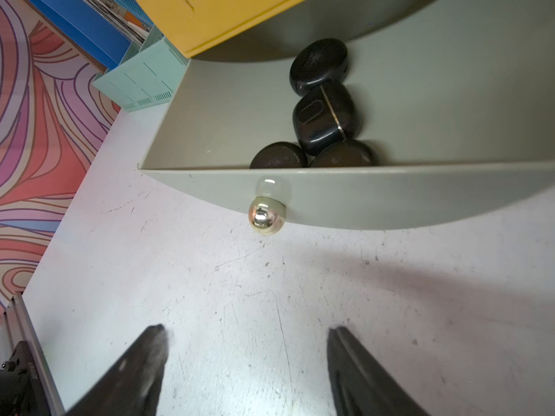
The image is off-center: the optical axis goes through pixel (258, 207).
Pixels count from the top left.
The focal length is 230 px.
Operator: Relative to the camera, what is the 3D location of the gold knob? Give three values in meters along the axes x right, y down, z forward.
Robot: (0.009, 0.002, 0.135)
